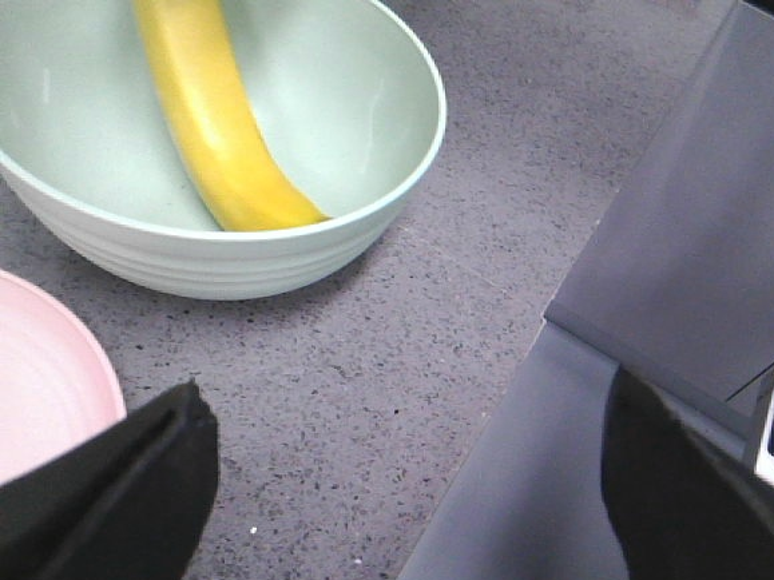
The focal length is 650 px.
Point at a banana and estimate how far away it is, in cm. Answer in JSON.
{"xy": [233, 170], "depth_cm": 31.2}
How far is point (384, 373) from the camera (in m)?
0.319
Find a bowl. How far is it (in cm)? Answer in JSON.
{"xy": [342, 83], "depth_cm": 35.8}
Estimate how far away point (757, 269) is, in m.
0.978
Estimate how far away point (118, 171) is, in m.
0.333
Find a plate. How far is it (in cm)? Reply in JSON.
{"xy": [60, 393], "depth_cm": 26.4}
